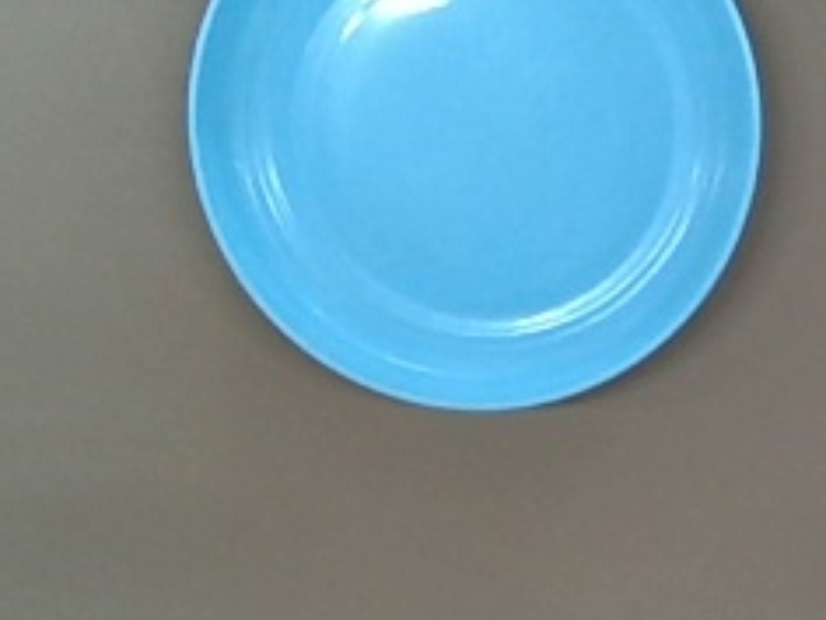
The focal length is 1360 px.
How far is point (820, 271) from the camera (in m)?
0.495
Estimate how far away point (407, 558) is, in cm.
52.7
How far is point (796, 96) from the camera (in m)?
0.483
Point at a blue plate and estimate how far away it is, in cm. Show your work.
Pixel: (481, 117)
Edges: (187, 120), (761, 120)
Apparent size = 761 - 187 = 574 px
Real size ≈ 20.1 cm
Distance from the camera = focal length * real size / apparent size = 1360 * 20.1 / 574 = 47.6 cm
